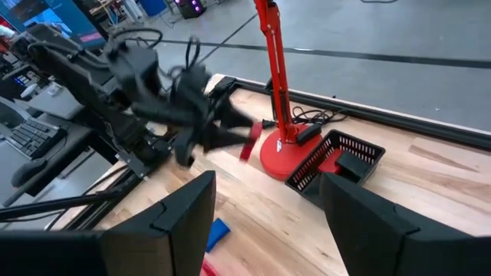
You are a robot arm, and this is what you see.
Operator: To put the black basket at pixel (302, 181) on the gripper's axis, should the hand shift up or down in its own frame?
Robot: You'd move down.
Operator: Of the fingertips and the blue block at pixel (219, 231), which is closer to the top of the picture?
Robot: The fingertips are nearer the top of the picture than the blue block at pixel (219, 231).
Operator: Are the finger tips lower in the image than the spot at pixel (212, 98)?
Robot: Yes.
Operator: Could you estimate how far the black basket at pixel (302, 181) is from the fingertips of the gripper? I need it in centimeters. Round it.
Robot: Something like 40 cm.
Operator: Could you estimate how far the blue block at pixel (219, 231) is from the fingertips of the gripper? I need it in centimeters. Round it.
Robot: Something like 43 cm.
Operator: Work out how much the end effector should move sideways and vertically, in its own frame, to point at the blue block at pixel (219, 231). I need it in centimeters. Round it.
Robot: Go 7 cm to the left and 29 cm down.
